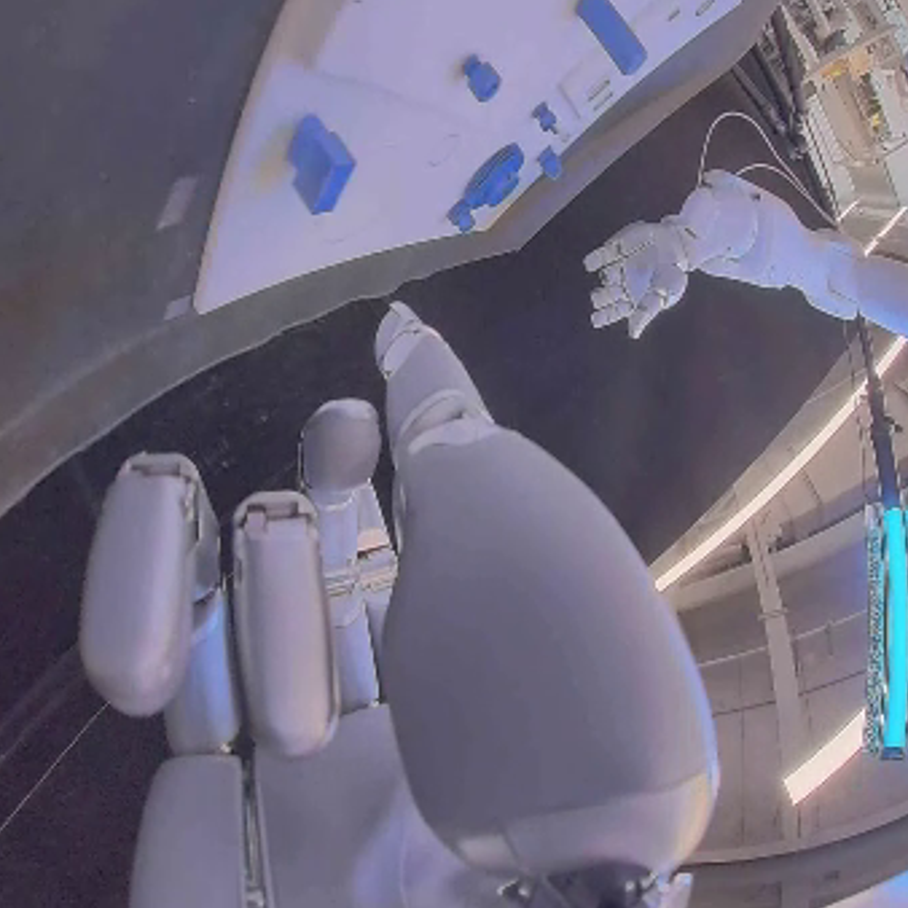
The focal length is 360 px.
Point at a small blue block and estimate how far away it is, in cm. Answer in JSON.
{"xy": [321, 162], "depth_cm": 10.7}
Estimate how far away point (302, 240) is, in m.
0.17
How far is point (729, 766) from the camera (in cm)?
189.9
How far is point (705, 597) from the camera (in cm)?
264.8
